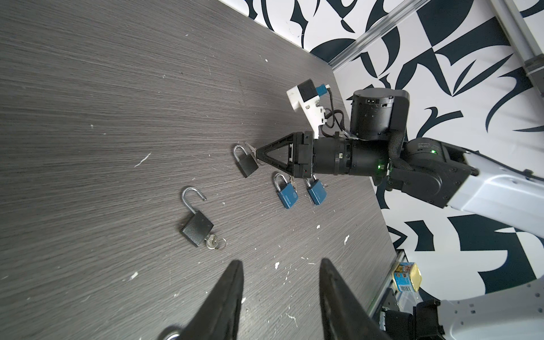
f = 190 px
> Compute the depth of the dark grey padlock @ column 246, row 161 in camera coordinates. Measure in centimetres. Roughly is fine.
About 32 cm.
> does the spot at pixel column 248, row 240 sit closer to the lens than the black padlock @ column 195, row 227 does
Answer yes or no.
No.
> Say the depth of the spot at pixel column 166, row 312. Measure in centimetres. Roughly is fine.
About 20 cm.
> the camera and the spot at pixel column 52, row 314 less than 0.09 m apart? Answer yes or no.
No.
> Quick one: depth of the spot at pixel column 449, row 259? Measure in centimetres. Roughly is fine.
About 61 cm.
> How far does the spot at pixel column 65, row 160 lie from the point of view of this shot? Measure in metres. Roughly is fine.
About 0.18 m.
